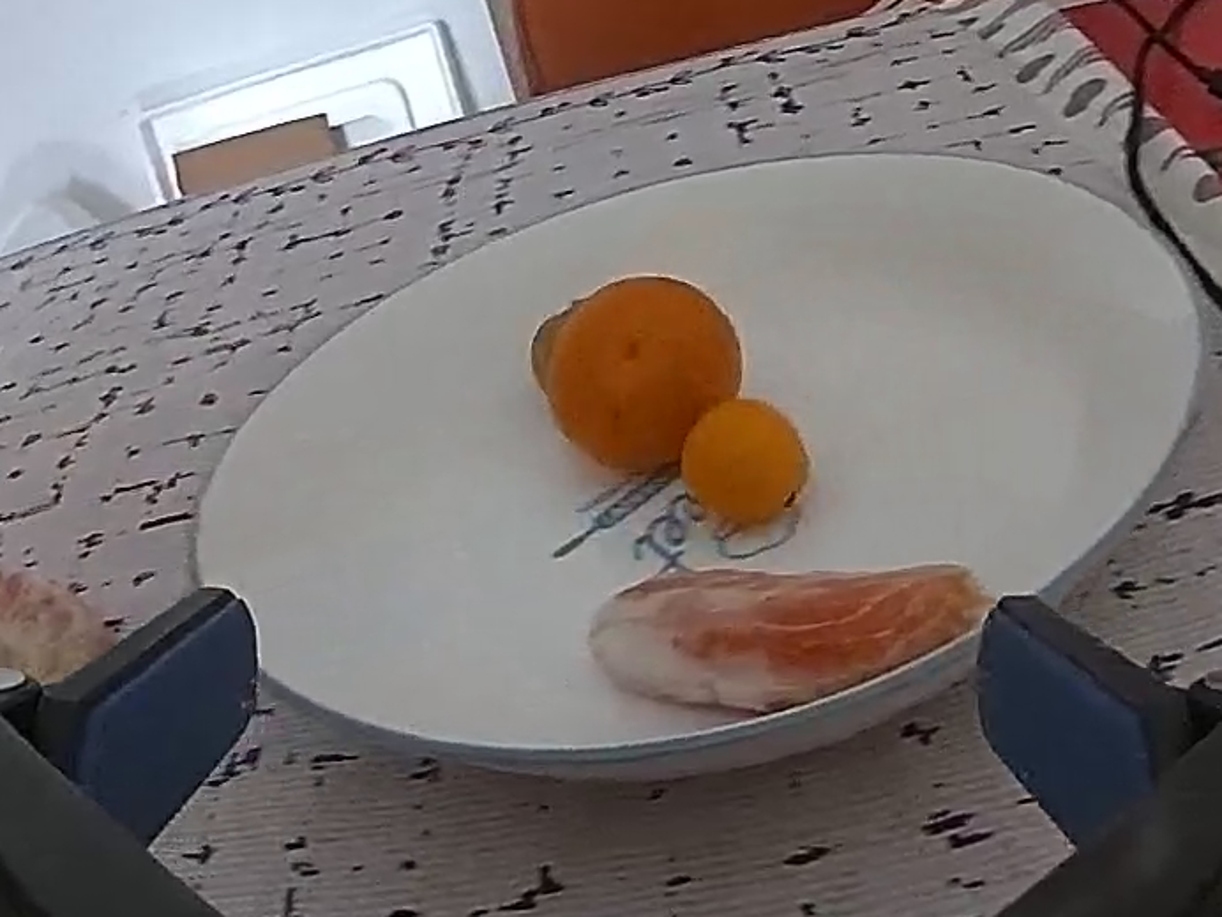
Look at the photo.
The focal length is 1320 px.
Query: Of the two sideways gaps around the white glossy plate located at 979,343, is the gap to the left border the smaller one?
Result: no
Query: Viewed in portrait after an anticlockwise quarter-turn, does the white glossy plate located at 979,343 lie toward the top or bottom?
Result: top
